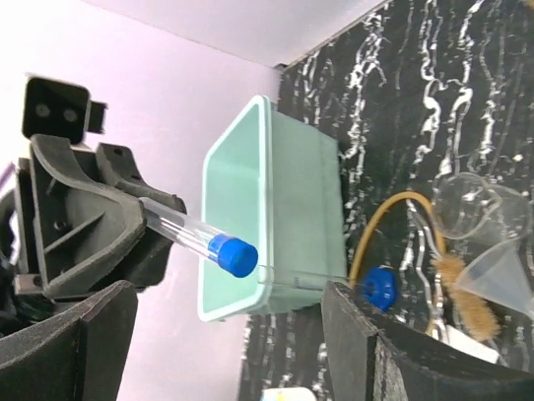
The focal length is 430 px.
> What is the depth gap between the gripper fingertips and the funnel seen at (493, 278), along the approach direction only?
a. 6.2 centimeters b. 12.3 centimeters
b
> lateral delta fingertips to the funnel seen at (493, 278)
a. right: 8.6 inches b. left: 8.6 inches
a
